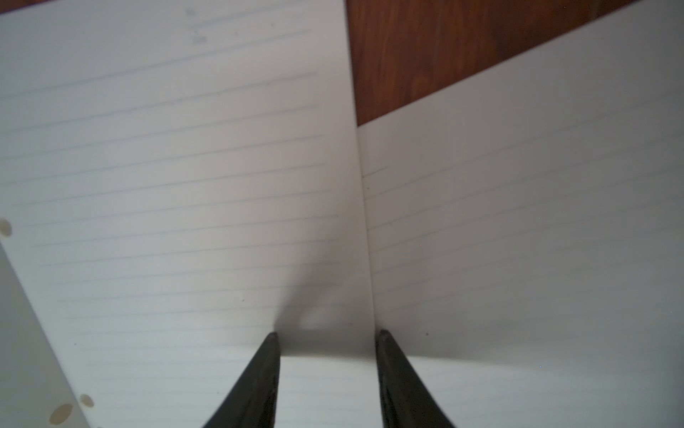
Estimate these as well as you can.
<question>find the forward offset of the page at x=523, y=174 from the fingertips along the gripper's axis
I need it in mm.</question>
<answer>It's 8mm.</answer>
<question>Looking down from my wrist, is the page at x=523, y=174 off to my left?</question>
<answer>No.</answer>
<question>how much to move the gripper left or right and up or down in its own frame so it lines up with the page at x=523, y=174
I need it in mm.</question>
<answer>Go 57mm right and 65mm up.</answer>
